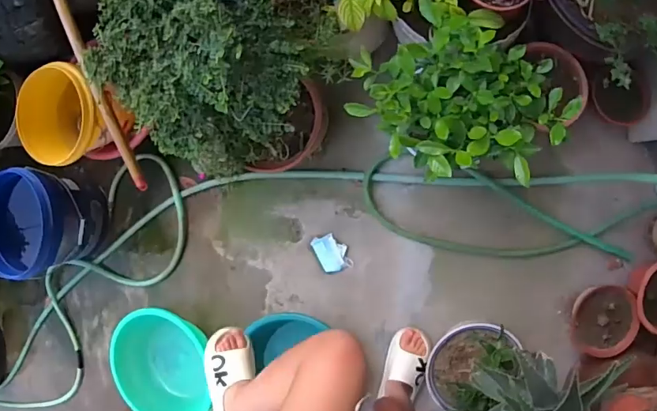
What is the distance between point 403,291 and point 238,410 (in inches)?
20.66

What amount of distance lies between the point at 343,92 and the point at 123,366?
1.070 m

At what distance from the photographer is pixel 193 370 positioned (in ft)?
4.506

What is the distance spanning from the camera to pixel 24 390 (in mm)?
1633

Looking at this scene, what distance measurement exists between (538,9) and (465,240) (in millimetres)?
649

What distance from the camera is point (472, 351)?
103.5 cm

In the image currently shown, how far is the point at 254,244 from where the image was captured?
4.497 feet

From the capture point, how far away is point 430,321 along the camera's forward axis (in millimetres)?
1215

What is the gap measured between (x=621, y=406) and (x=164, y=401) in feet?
4.336

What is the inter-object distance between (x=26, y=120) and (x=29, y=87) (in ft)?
0.292

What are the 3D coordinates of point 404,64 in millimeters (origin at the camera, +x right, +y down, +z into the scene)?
(135, -257, 847)

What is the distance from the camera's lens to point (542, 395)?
692 mm

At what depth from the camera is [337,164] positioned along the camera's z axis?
4.272ft

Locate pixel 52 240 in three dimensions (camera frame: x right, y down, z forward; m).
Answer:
(-0.767, 0.074, 1.198)

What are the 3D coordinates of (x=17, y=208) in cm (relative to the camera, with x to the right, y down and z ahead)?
(-152.4, -3.6, 204.1)

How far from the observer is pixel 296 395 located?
616mm

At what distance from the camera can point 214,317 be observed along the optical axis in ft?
4.571

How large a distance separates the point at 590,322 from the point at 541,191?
1.140 feet
